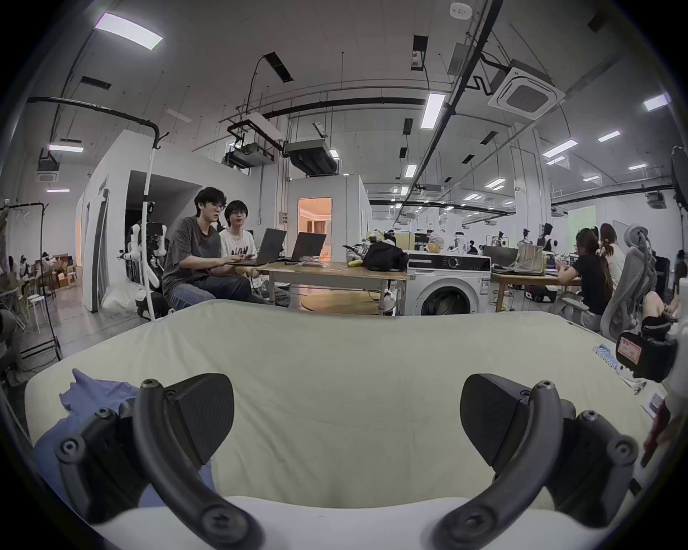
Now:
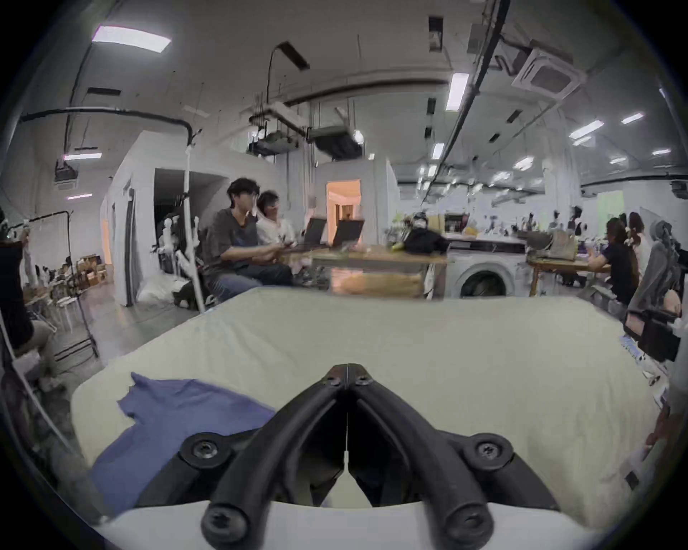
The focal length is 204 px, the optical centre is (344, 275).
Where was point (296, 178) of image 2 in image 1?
[269, 192]
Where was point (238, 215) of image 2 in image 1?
[203, 224]
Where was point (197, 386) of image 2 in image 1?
[126, 389]
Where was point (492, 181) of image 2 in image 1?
[463, 202]
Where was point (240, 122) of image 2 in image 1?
[219, 131]
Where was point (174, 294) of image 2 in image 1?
[138, 303]
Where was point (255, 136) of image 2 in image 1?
[232, 146]
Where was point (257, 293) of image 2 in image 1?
[209, 306]
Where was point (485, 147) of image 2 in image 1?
[459, 168]
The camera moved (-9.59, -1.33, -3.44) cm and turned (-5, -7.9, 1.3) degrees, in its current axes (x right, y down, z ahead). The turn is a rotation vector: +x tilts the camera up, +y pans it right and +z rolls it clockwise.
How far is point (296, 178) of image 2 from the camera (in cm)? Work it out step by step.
Same point in image 1: (269, 192)
Lens distortion: too large to triangulate
Estimated depth ≈ 560.1 cm
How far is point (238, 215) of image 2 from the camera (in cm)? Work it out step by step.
Same point in image 1: (203, 224)
Lens distortion: too large to triangulate
Estimated depth ≈ 130.9 cm
